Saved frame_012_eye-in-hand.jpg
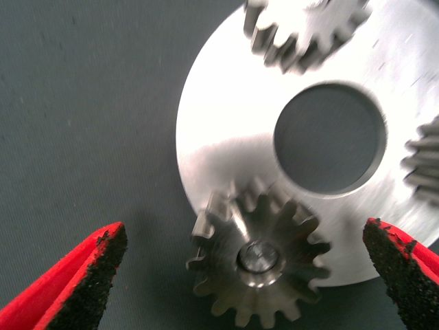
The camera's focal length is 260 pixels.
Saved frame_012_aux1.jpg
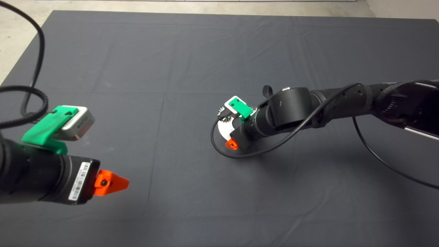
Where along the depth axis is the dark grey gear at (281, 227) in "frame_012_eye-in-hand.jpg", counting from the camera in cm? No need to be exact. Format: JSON {"answer_cm": 9}
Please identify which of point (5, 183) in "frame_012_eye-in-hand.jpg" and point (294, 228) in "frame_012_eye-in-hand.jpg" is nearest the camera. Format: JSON {"answer": "point (294, 228) in \"frame_012_eye-in-hand.jpg\""}
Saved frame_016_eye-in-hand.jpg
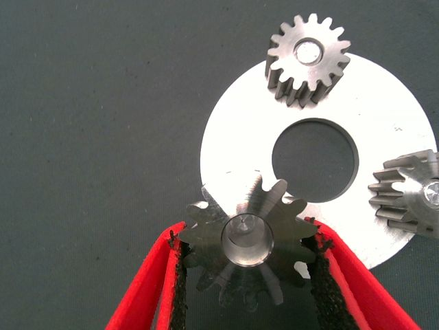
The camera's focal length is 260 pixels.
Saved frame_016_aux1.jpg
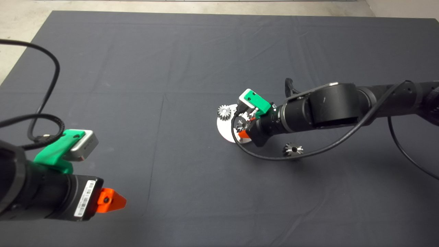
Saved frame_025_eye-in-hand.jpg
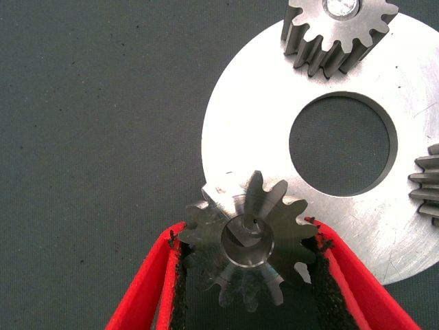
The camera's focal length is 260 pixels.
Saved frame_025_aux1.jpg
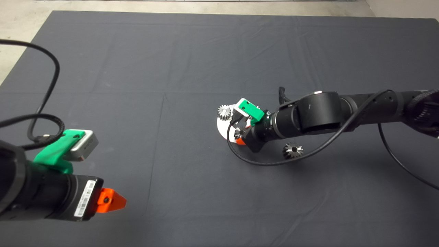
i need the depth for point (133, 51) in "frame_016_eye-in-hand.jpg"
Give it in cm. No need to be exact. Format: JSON {"answer_cm": 19}
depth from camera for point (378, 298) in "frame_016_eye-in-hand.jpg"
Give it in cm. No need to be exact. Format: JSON {"answer_cm": 6}
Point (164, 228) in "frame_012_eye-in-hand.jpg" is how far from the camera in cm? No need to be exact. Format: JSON {"answer_cm": 13}
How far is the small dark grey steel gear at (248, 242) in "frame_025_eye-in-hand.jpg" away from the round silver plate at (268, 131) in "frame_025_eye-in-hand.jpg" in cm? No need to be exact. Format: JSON {"answer_cm": 6}
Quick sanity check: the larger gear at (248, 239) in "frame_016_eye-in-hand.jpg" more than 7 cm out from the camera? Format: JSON {"answer": true}
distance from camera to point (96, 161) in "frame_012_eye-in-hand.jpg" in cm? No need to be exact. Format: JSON {"answer_cm": 12}
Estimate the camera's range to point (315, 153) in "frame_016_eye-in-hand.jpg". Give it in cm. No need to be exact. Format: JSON {"answer_cm": 17}
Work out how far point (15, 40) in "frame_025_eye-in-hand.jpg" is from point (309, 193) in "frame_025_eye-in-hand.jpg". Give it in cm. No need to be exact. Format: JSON {"answer_cm": 19}
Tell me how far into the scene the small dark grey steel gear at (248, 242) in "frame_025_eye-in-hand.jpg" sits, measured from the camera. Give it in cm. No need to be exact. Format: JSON {"answer_cm": 9}
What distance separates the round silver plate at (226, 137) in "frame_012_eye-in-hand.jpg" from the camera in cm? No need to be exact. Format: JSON {"answer_cm": 12}
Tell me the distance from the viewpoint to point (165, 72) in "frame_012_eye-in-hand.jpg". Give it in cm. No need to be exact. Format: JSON {"answer_cm": 12}
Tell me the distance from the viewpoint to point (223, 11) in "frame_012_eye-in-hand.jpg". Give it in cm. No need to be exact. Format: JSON {"answer_cm": 12}
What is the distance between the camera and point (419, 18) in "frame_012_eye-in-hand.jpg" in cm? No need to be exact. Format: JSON {"answer_cm": 12}
